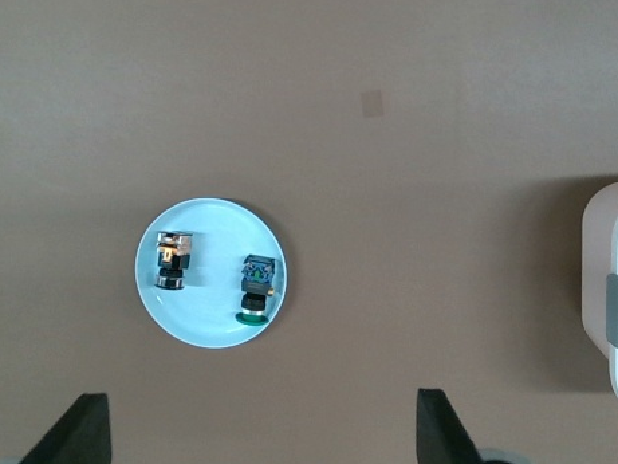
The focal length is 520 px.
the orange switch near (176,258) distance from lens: 23.7in
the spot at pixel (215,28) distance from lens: 23.0in
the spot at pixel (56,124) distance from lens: 24.5in
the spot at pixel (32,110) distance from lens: 24.5in
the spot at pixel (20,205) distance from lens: 25.4in
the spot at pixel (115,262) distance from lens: 25.6in
